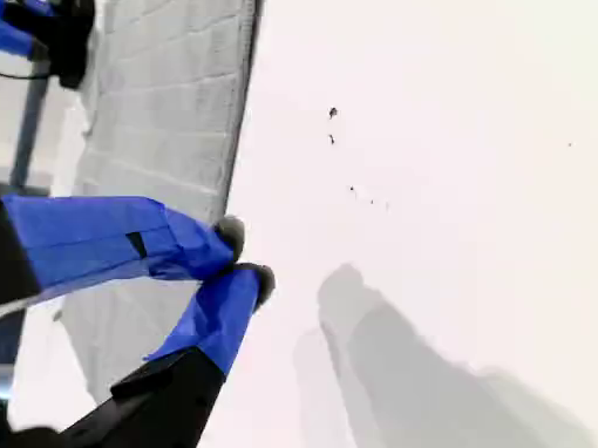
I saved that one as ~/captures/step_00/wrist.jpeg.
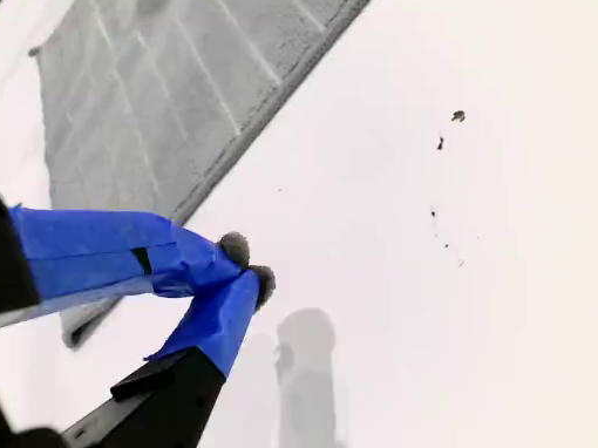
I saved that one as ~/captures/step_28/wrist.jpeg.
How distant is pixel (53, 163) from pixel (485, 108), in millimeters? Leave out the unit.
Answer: 311
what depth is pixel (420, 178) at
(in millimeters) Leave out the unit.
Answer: 157
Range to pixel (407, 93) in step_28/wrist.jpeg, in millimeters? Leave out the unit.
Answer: 170
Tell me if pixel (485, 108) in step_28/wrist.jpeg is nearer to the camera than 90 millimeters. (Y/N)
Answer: N
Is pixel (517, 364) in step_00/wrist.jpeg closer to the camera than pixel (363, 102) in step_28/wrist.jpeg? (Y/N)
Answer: Y
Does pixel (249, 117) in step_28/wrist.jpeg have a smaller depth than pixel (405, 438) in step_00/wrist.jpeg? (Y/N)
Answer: N
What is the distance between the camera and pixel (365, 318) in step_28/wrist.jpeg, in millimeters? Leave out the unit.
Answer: 156
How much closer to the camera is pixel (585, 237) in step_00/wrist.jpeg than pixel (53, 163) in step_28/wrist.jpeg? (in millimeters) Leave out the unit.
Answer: 261
